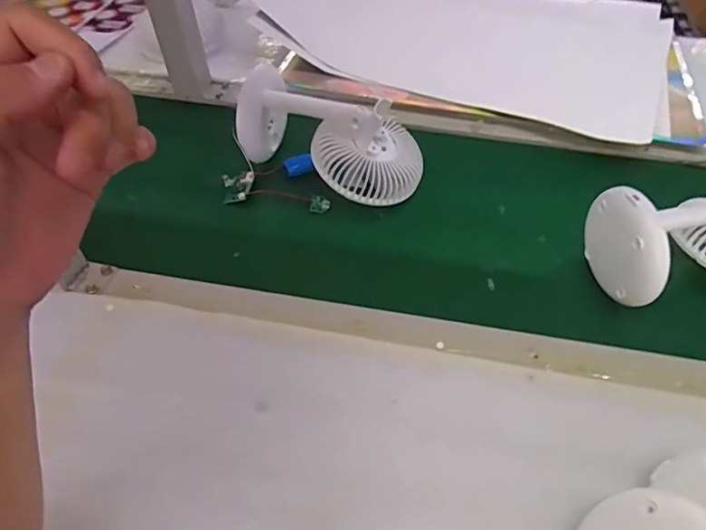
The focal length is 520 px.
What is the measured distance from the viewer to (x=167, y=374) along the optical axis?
45.0 cm

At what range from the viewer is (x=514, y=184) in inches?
23.52

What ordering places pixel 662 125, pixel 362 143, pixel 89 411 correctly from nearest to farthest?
1. pixel 89 411
2. pixel 362 143
3. pixel 662 125

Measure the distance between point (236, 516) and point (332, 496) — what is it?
6.9cm

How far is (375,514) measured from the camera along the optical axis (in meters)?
0.370

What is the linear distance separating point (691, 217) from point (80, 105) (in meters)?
0.482

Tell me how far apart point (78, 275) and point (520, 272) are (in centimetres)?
45.3

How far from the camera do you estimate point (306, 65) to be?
0.794m

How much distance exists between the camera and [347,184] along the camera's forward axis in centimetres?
57.3

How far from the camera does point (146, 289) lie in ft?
1.742

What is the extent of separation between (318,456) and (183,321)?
0.615 ft

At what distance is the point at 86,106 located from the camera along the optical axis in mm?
206

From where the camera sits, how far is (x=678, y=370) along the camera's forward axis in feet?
1.415

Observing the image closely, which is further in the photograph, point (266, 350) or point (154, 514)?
point (266, 350)

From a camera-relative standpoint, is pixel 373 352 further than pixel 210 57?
No

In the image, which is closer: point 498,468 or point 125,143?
point 125,143

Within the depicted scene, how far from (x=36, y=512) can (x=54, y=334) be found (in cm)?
24.8

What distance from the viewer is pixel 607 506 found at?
335 millimetres

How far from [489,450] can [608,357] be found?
0.478 feet

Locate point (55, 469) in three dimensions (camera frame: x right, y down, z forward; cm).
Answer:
(-21.3, 14.8, 38.6)

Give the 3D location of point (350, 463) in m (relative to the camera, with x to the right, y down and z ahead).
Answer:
(-0.002, 0.152, 0.395)

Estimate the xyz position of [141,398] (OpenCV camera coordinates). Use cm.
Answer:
(-17.2, 10.9, 43.4)

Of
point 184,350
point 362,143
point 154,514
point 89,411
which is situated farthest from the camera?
point 362,143
